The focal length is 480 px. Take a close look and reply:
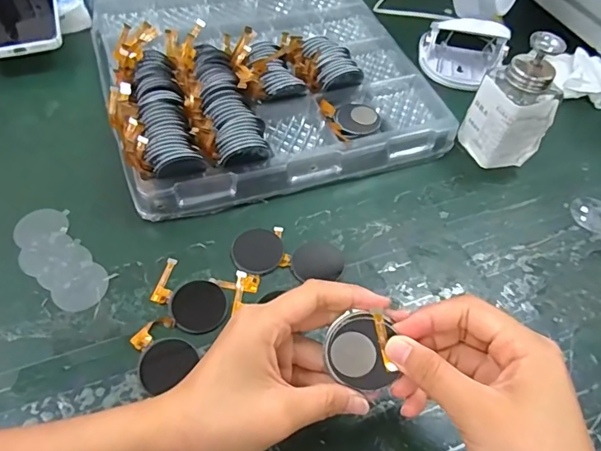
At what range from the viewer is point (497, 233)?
0.418 m

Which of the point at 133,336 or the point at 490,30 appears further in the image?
the point at 490,30

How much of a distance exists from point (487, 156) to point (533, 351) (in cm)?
26.2

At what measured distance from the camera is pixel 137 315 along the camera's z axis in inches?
13.62

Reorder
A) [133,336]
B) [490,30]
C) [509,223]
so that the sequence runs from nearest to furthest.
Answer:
[133,336], [509,223], [490,30]

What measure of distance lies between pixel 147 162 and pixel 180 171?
2.8 centimetres

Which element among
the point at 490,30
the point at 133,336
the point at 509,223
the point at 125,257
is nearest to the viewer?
the point at 133,336

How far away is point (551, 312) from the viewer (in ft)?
1.232

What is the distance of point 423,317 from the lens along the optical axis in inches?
10.33

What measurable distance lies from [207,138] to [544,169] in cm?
32.2

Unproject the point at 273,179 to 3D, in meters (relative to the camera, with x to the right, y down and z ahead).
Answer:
(-0.024, -0.040, 0.408)

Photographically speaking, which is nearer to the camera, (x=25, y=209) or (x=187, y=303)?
(x=187, y=303)

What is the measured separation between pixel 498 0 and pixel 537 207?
0.219 meters

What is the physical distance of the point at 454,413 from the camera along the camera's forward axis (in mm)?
232

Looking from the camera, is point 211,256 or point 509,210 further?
point 509,210

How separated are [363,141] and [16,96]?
33.9 centimetres

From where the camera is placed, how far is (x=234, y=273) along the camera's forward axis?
0.372 metres

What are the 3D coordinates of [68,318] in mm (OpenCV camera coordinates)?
(-165, 66, 339)

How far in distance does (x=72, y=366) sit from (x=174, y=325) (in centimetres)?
7.1

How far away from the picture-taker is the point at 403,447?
12.23 inches

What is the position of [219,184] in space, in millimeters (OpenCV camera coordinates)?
(-67, -34, 392)

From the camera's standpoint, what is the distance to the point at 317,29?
54.9 cm

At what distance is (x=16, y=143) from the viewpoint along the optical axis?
42.3 centimetres
